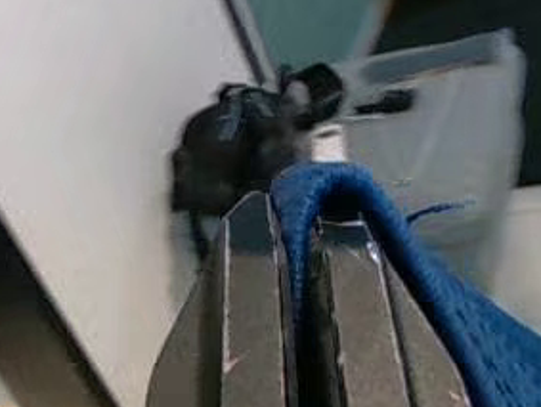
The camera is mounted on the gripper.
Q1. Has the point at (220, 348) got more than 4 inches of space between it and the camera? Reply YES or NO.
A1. NO

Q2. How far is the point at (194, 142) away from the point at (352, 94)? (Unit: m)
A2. Approximately 0.31 meters.

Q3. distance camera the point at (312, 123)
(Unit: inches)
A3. Roughly 51 inches from the viewpoint.

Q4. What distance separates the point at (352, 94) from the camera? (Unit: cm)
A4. About 134 centimeters.

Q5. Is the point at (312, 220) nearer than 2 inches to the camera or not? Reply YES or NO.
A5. NO

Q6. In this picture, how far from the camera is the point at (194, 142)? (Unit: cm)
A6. Estimated at 120 centimeters.

